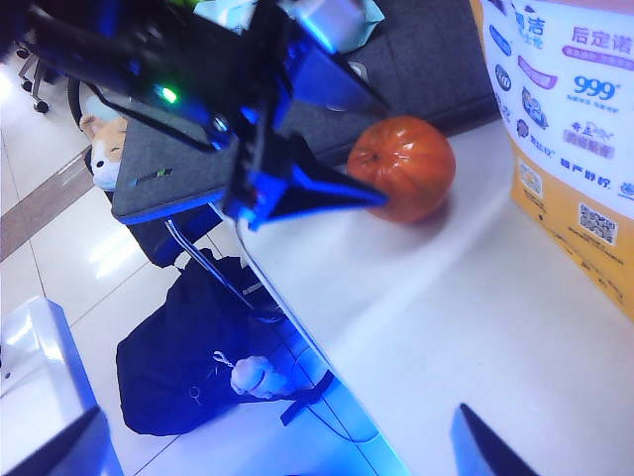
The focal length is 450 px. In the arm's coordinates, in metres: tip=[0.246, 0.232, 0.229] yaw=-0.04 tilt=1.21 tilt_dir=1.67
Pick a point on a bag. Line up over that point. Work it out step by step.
Bag: pixel (576, 119)
Going straight down, the gripper lands: below the image
Gap right in the image ≈ 0.092 m
Gap up in the image ≈ 0.116 m
Image right, in the arm's axes = (cos(yaw), sin(yaw)) = (cos(-0.04), sin(-0.04)) = (0.999, -0.040)
Image up, in the arm's axes = (-sin(yaw), cos(yaw)) = (0.040, 0.999)
Move = gap right × image right + gap up × image up = 0.092 × (0.999, -0.040) + 0.116 × (0.040, 0.999) = (0.097, 0.112) m
New position = tip + move = (0.246, 0.232) + (0.097, 0.112) = (0.343, 0.344) m
Distance to move = √(0.097² + 0.112²) = 0.148 m
Lined up before the move (within 0.02 m)? 0.148 ≥ 0.02, so no
